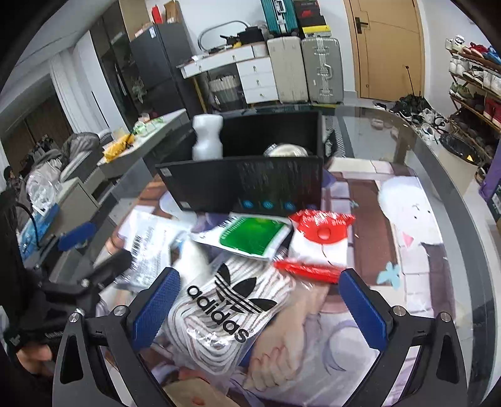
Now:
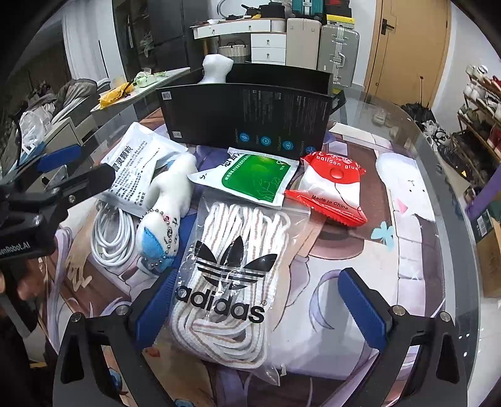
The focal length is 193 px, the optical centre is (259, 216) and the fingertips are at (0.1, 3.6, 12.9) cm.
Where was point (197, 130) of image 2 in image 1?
[203, 200]
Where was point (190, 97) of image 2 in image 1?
[189, 173]
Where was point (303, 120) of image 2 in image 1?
[299, 183]
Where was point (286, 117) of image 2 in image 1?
[283, 183]
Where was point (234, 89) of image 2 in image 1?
[228, 165]
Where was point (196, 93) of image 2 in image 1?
[193, 170]
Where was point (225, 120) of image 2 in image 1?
[226, 191]
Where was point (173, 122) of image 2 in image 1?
[178, 194]
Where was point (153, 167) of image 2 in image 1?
[168, 251]
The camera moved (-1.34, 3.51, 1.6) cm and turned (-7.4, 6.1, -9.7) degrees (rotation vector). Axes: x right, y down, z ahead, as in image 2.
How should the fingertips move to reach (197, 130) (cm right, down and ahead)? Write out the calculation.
Match in image 1: (203, 200)
Lens distortion: too large to triangulate
Depth by eye ≈ 18.3 cm
Right of the camera ≈ -6.6 cm
Down from the camera ≈ -9.2 cm
Offset = (right, down, depth) - fingertips = (-6.6, -9.2, 18.3) - (0.1, 3.6, 12.9) = (-6.7, -12.8, 5.4) cm
Is that point where the fingertips would close? no
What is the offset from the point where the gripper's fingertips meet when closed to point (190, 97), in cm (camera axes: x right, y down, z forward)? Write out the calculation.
Match in image 1: (189, 173)
Lens distortion: too large to triangulate
Depth by eye ≈ 15.0 cm
Right of the camera ≈ -6.6 cm
Down from the camera ≈ -11.4 cm
Offset = (right, down, depth) - fingertips = (-6.6, -11.4, 15.0) - (0.1, 3.6, 12.9) = (-6.7, -15.0, 2.1) cm
Is that point where the fingertips would close? no
